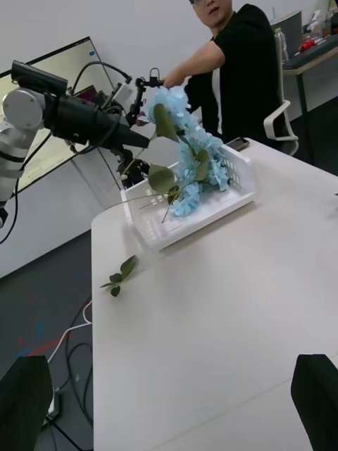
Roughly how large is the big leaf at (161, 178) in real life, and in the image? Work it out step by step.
Physical span ≈ 8.6 cm
Opposite edges: (161, 166), (161, 192)
Apparent span = 192 − 166 = 26 px
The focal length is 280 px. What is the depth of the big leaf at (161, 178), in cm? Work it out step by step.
Depth = focal length × physical span / apparent span = 280 × 8.6 / 26 = 92.6 cm
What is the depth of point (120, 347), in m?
0.588
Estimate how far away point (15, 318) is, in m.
2.181
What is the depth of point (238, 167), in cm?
79.8
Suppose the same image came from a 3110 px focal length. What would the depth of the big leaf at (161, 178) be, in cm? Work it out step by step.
Depth = focal length × physical span / apparent span = 3110 × 8.6 / 26 = 1028.7 cm
